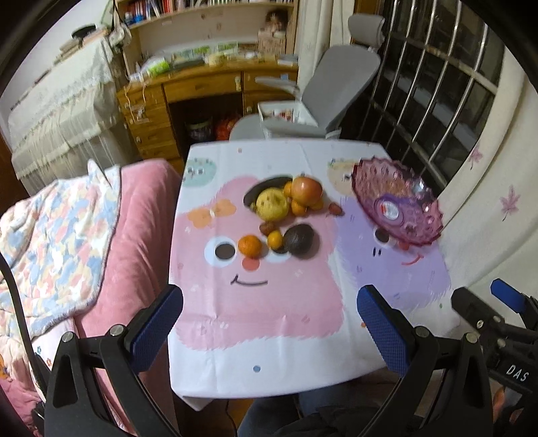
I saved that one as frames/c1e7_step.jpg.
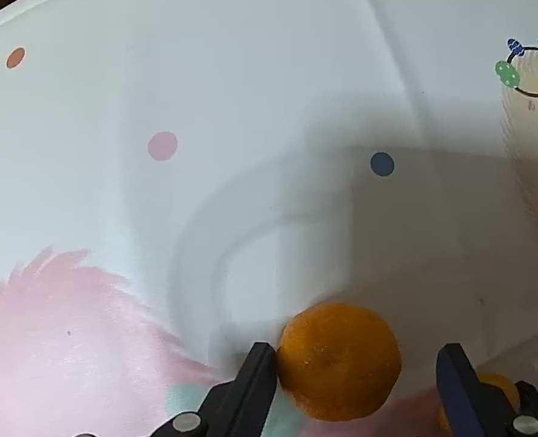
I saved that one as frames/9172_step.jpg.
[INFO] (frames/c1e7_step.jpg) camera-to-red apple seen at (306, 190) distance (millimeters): 402
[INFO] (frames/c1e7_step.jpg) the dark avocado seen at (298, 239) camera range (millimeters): 378
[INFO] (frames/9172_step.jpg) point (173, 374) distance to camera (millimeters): 131
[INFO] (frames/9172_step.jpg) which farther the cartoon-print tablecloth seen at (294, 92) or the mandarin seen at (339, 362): cartoon-print tablecloth
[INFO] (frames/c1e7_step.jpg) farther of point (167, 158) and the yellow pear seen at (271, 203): point (167, 158)
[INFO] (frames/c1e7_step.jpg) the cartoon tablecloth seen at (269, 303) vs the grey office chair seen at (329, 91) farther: grey office chair
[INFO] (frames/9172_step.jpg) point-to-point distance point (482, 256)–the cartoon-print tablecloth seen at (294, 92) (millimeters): 109
